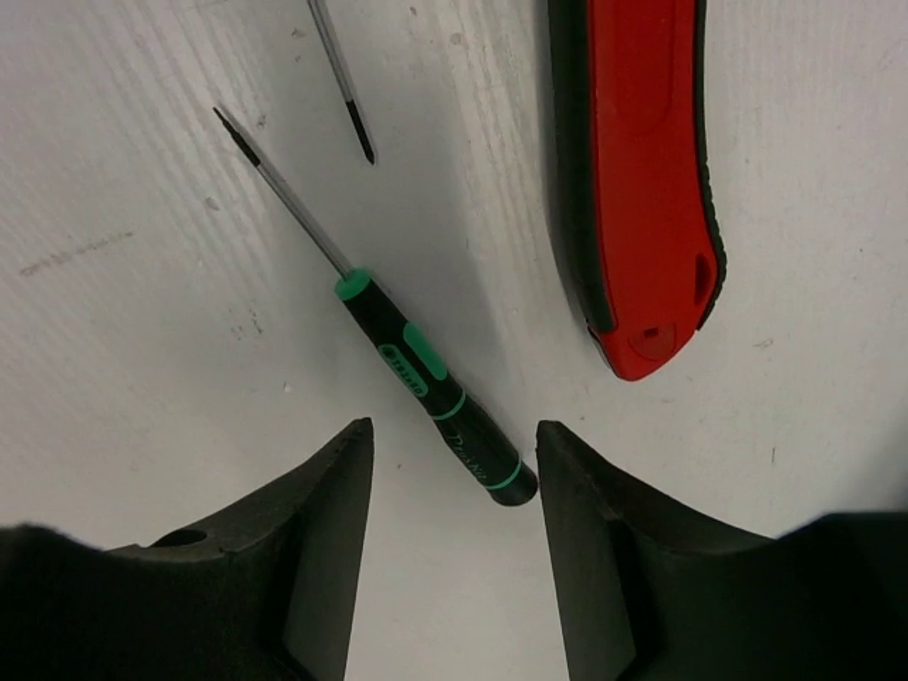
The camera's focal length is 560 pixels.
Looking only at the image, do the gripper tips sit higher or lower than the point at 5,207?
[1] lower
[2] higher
[1]

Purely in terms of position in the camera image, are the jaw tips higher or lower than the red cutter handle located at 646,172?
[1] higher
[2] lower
[2]

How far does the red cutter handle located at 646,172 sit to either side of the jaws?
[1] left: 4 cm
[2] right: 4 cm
[2]

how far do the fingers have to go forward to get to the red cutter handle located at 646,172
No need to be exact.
3 cm

